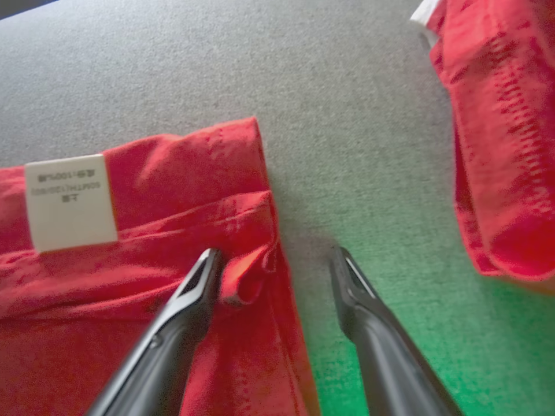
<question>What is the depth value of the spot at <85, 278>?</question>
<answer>Roughly 9.3 centimetres</answer>
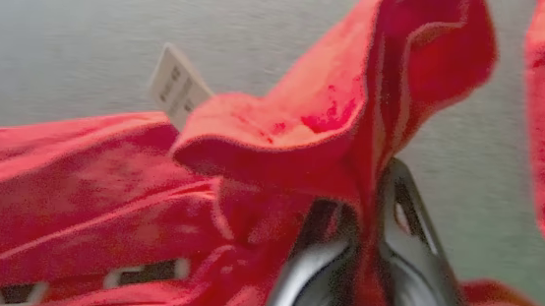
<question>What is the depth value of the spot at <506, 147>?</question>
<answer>Roughly 17.4 centimetres</answer>
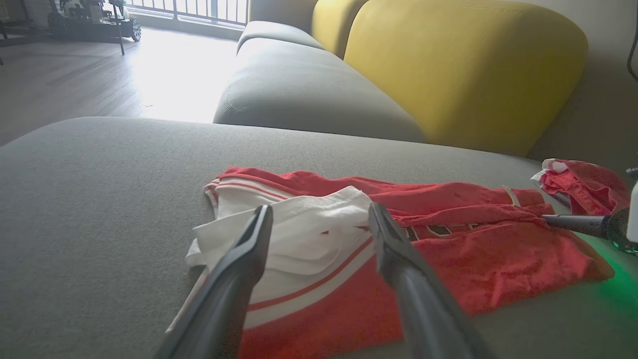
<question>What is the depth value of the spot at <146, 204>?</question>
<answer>Roughly 21.9 centimetres</answer>
